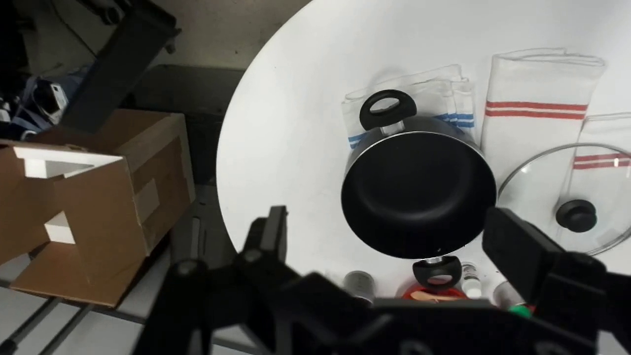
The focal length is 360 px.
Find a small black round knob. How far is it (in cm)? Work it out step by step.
Pixel: (577, 218)
Opposite edges: (576, 199), (576, 232)
Size in pixels = 232 - 199 = 33 px
True size ~ 5.7 cm
Distance from the camera = focal length * true size / size in pixels = 360 * 5.7 / 33 = 62.2 cm
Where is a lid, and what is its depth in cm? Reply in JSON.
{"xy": [566, 190], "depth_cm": 65.2}
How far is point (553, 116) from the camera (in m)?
0.592
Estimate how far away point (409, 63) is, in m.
0.597
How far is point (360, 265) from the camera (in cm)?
81.6
